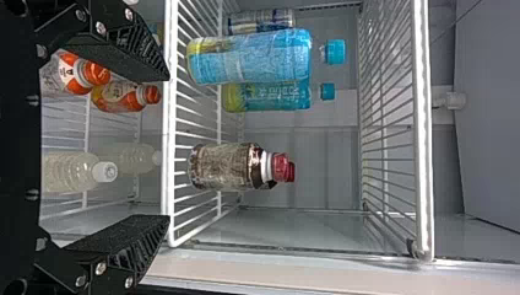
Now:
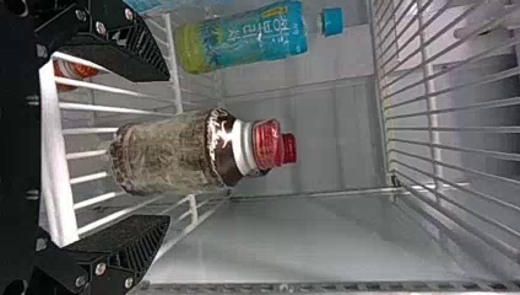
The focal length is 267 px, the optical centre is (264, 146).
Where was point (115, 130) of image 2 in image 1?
[191, 148]
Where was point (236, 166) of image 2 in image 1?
[260, 177]
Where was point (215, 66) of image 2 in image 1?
[246, 110]
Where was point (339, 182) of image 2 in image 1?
[324, 203]
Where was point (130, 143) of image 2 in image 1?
[203, 156]
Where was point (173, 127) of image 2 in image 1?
[228, 150]
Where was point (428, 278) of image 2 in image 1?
[361, 250]
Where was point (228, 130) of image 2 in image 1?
[259, 156]
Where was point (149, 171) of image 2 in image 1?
[211, 174]
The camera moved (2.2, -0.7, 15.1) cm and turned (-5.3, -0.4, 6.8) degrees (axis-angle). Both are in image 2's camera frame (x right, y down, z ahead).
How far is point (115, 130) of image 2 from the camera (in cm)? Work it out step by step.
Same point in image 1: (191, 148)
Lens distortion: small
With the camera's turn undone = (191, 148) rotated by (5.3, 0.4, -6.8) degrees = (192, 132)
Parallax in x = 192 − 115 = 77 px
Pixels from centre = 192 − 264 = -72 px
Depth = (focal length × move right − pixels from centre × move ahead) ÷ parallax = (267 × 2.2 − (-72) × 15.1) ÷ 77 = (587.4 − (-1087.2)) ÷ 77 = 1674.6 ÷ 77 = 21.7 cm
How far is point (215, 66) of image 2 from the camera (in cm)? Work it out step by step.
Same point in image 1: (246, 110)
Lens distortion: small
With the camera's turn undone = (246, 110) rotated by (5.3, 0.4, -6.8) degrees = (242, 87)
Parallax in x = 242 − 215 = 27 px
Pixels from centre = 242 − 264 = -22 px
Depth = (focal length × move right − pixels from centre × move ahead) ÷ parallax = (267 × 2.2 − (-22) × 15.1) ÷ 27 = (587.4 − (-332.2)) ÷ 27 = 919.6 ÷ 27 = 34.1 cm
